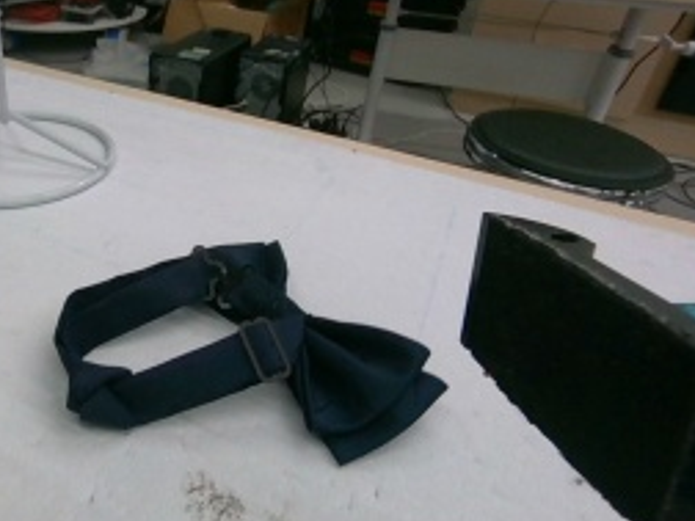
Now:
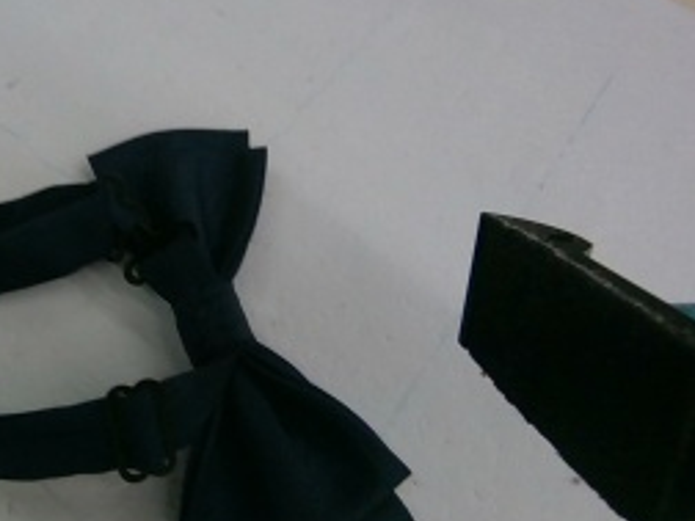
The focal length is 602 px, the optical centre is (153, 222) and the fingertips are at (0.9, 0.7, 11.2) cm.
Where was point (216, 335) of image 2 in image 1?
[286, 313]
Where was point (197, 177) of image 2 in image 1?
[245, 253]
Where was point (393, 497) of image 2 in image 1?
[423, 373]
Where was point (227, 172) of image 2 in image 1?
[260, 252]
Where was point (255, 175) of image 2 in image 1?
[276, 253]
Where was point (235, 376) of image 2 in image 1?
[306, 329]
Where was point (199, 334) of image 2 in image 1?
[277, 313]
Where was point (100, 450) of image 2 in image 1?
[242, 366]
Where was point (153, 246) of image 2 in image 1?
[232, 285]
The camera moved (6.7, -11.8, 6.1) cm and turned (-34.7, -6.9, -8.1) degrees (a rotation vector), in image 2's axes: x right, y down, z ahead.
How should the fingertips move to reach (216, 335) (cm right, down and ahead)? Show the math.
Match in image 1: (286, 313)
Lens distortion: small
With the camera's turn undone = (286, 313) rotated by (34.7, 6.9, 8.1) degrees = (395, -48)
Parallax in y = -48 − 335 = -383 px
Pixels from centre = -48 − 222 = -270 px
Depth = (focal length × move down − pixels from centre × move ahead) ÷ parallax = (602 × (-11.8) − (-270) × 6.1) ÷ (-383) = (-7103.6 − (-1647)) ÷ (-383) = -5456.6 ÷ (-383) = 14.2 cm
Right of the camera = (x − centre x) × depth ÷ focal length = (216 − 153) × 14.2 ÷ 602 = 1.5 cm
Down from the camera = (y − centre y) × depth ÷ focal length = (335 − 222) × 14.2 ÷ 602 = 2.7 cm
From the fingertips = (right, down, depth) − fingertips = (1.5, 2.7, 14.2) − (0.9, 0.7, 11.2) = (0.6, 2.0, 3.0) cm
Would closing now pinch that exact spot? no
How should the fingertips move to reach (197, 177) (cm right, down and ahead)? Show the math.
Match in image 1: (245, 253)
Lens distortion: small
With the camera's turn undone = (245, 253) rotated by (34.7, 6.9, 8.1) degrees = (369, -132)
Parallax in y = -132 − 177 = -309 px
Pixels from centre = -132 − 222 = -354 px
Depth = (focal length × move down − pixels from centre × move ahead) ÷ parallax = (602 × (-11.8) − (-354) × 6.1) ÷ (-309) = (-7103.6 − (-2159.4)) ÷ (-309) = -4944.2 ÷ (-309) = 16.0 cm
Right of the camera = (x − centre x) × depth ÷ focal length = (197 − 153) × 16.0 ÷ 602 = 1.2 cm
Down from the camera = (y − centre y) × depth ÷ focal length = (177 − 222) × 16.0 ÷ 602 = -1.2 cm
From the fingertips = (right, down, depth) − fingertips = (1.2, -1.2, 16.0) − (0.9, 0.7, 11.2) = (0.3, -1.9, 4.8) cm
Would closing now pinch that exact spot? no
